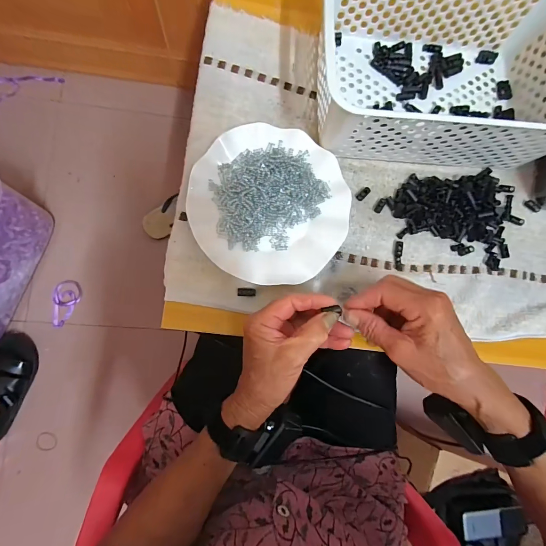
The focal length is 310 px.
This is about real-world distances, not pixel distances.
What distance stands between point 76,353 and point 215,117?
71.1 cm

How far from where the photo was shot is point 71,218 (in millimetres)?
804

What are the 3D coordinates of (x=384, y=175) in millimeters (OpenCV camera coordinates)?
(143, -125, 402)

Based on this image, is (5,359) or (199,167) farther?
(5,359)

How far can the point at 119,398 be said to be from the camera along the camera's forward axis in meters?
0.798

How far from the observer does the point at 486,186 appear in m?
0.393

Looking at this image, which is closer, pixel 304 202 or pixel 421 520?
pixel 304 202

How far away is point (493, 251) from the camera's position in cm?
40.5

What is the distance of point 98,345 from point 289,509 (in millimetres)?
679

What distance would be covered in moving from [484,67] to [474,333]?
1.197 feet

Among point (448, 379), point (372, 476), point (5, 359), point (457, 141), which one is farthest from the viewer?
point (5, 359)

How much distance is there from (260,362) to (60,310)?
72.7cm

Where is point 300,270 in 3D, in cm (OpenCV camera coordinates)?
(3.1, -0.2, 35.7)

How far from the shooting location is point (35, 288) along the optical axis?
2.555 feet

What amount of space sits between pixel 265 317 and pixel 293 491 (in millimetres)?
193

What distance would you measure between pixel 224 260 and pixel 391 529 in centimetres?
38.0

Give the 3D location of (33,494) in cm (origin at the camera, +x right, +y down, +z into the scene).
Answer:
(-57.7, 53.4, 75.7)

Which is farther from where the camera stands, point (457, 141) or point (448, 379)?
point (457, 141)

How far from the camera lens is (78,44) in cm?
78.5

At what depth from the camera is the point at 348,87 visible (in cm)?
41.0

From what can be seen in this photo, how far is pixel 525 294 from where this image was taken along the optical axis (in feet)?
1.319

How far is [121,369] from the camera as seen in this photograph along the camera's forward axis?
2.646 ft

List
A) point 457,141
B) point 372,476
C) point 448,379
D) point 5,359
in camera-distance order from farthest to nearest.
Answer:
1. point 5,359
2. point 372,476
3. point 457,141
4. point 448,379
